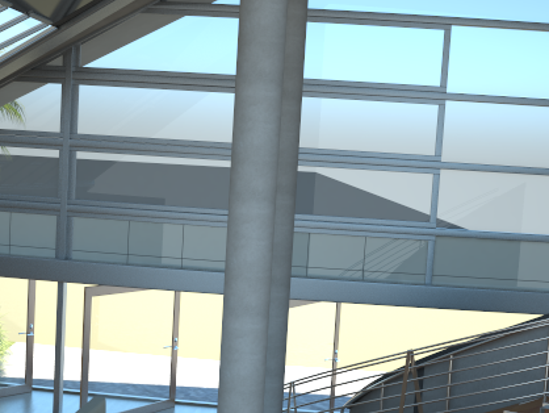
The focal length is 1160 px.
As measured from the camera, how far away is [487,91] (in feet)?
50.7

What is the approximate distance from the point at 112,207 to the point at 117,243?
1.65 feet

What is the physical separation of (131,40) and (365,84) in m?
3.17

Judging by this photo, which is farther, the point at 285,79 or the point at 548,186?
the point at 548,186

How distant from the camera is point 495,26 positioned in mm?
15375

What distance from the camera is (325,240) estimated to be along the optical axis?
15.6 m

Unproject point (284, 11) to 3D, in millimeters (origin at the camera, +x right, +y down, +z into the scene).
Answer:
(78, -1518, 9282)

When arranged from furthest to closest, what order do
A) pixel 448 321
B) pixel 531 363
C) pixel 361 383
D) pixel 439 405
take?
pixel 448 321
pixel 361 383
pixel 439 405
pixel 531 363

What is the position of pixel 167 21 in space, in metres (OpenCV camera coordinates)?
(-1.41, -2.43, 15.66)

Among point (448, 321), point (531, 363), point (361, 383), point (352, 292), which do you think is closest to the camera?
point (531, 363)

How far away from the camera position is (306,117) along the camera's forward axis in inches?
611

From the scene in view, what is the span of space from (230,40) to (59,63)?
236 cm

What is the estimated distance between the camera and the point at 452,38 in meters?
15.4

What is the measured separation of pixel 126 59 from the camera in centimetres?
1576

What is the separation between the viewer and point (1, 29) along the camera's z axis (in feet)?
43.3

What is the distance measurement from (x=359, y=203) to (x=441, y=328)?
13245mm

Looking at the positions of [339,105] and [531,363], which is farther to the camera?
[339,105]

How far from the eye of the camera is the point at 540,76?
15.5 meters

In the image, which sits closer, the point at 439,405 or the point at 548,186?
the point at 439,405

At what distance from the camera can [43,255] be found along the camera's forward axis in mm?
16050

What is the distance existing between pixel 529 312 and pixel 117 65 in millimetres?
6391

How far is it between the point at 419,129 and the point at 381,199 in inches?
40.8

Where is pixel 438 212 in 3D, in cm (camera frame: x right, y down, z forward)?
(217, 8, 1552)
